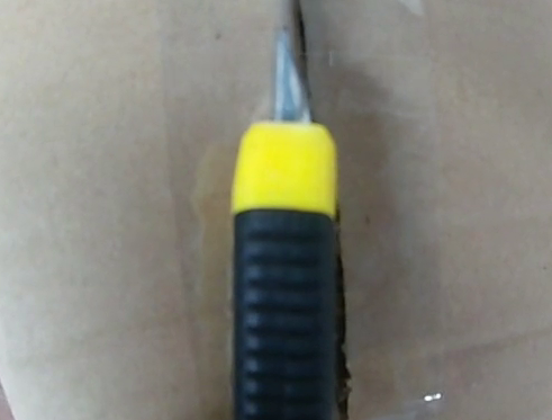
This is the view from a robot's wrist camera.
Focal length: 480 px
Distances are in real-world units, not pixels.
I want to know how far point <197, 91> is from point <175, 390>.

2.1 inches

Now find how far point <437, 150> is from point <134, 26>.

2.2 inches

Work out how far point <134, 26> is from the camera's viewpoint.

2.9 inches

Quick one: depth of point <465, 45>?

3.2 inches

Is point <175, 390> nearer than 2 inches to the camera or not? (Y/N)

N

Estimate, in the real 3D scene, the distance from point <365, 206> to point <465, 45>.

1.5 inches

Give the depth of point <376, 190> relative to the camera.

3.1 inches

